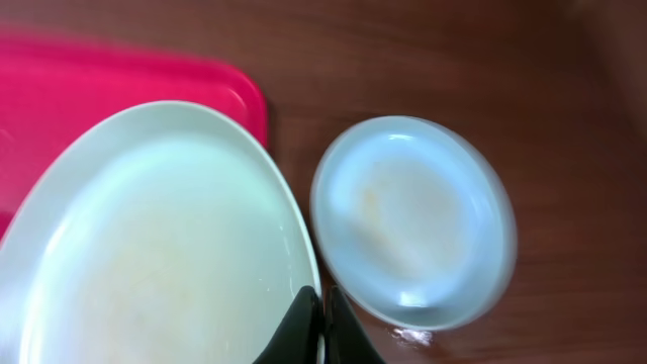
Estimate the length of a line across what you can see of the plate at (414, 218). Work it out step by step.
Real size: about 19.6 cm
Edges: (361, 123), (466, 323)
Size in the image = sqrt((466 - 361)^2 + (323 - 123)^2) = 226 px
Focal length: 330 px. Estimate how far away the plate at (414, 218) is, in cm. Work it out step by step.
Distance = focal length * real size / size in the image = 330 * 19.6 / 226 = 28.6 cm
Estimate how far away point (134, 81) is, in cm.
28.8
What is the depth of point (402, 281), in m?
0.276
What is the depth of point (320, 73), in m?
0.343
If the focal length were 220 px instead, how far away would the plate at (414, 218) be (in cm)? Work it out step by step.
Distance = focal length * real size / size in the image = 220 * 19.6 / 226 = 19.1 cm
